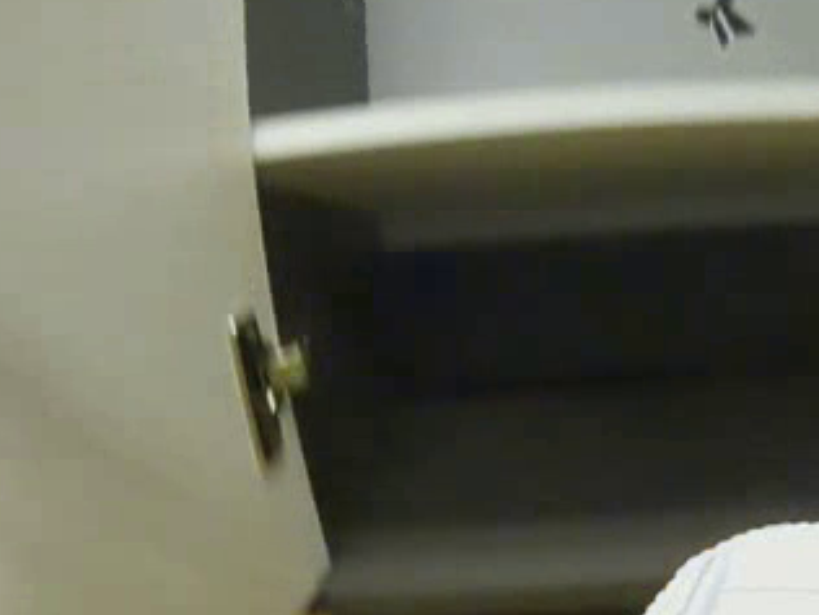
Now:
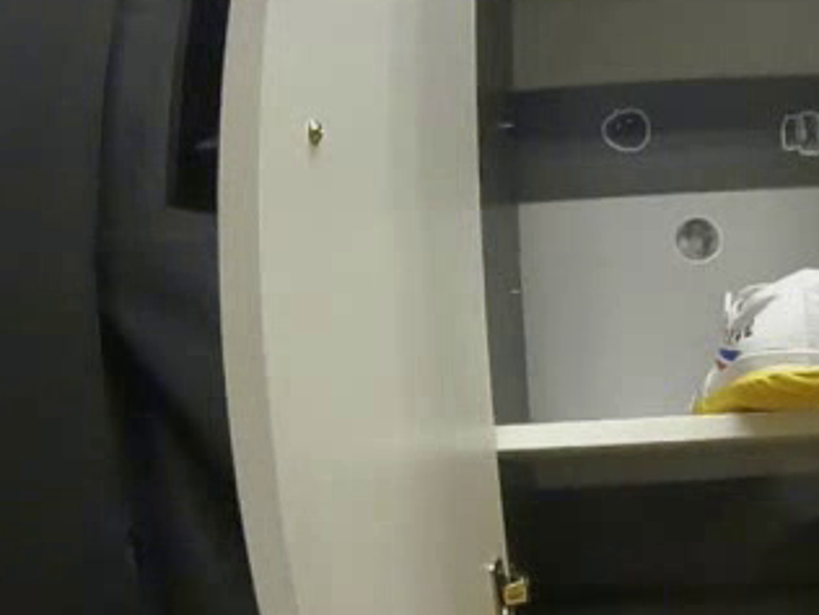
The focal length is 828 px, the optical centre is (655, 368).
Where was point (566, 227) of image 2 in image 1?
out of view
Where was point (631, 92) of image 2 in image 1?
out of view
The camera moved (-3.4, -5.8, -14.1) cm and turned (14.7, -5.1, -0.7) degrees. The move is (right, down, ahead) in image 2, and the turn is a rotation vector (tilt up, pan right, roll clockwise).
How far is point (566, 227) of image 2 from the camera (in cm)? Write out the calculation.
In image 1: out of view, so can't triangulate
Depth ≈ 71.7 cm
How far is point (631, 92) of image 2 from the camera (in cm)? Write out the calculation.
In image 1: out of view, so can't triangulate
Depth ≈ 70.5 cm
